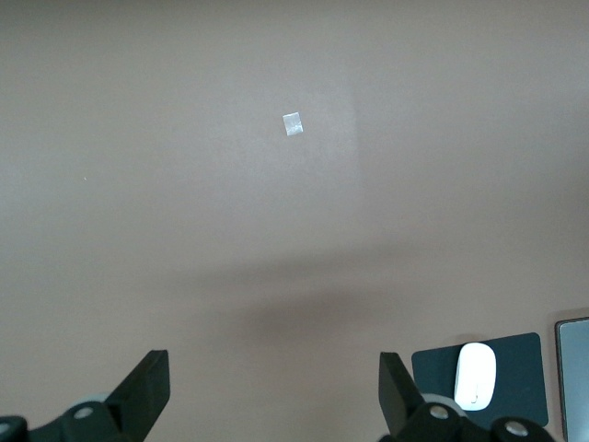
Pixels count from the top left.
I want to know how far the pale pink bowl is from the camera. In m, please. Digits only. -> not in frame
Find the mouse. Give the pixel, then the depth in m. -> (x=477, y=376), 0.551 m
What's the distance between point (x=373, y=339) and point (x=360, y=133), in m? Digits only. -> 0.318
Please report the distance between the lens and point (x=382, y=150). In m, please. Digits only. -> 0.529
